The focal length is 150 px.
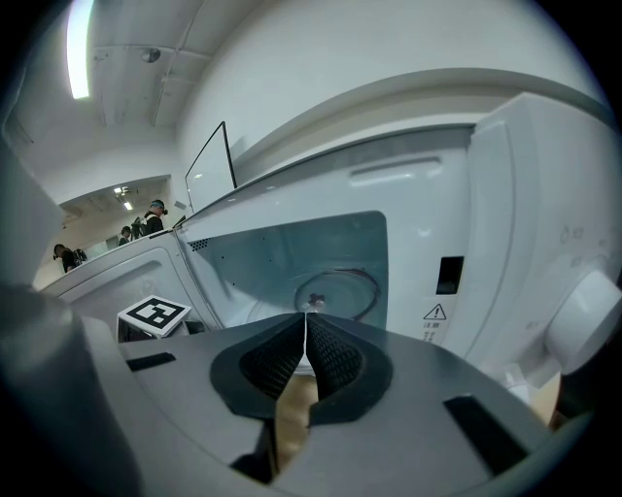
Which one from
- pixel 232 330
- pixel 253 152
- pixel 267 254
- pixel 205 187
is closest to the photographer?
pixel 232 330

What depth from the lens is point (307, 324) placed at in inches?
3.83

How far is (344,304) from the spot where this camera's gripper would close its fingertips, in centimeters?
18.0

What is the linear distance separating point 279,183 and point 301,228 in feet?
1.053

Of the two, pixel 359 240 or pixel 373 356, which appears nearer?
pixel 373 356

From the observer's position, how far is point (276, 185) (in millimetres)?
85

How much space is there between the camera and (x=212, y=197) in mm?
1143

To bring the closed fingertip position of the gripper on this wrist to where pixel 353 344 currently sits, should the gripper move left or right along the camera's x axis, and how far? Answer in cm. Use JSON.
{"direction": "right", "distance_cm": 2.9}

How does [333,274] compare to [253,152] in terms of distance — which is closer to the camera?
[333,274]

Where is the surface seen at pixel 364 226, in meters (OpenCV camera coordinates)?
(0.121, -0.042, 0.316)

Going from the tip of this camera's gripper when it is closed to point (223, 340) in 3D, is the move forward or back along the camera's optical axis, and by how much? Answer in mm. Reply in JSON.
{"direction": "back", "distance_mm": 46}

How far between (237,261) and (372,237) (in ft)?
1.015

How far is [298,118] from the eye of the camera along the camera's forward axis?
677mm

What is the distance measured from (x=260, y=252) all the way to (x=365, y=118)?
820 millimetres

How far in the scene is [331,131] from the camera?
71.2 cm

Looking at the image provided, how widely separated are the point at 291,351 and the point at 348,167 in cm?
11.4

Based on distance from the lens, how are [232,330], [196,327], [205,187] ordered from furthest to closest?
1. [205,187]
2. [196,327]
3. [232,330]

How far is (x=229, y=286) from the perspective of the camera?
283 millimetres

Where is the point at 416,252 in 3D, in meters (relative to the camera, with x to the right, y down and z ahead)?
(0.051, 0.004, 0.062)

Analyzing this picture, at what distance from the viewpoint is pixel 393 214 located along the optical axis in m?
0.062

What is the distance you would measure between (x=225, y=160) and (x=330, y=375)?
3.967 ft

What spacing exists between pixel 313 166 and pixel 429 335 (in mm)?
126

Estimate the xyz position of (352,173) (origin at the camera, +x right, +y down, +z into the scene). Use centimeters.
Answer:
(2.0, -3.4, 6.4)

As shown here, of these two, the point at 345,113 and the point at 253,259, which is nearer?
the point at 253,259

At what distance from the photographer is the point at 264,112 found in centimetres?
74.2

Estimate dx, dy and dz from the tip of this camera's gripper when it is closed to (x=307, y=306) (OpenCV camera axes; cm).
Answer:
(0.1, 6.8, 17.3)

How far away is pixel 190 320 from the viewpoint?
0.668 feet
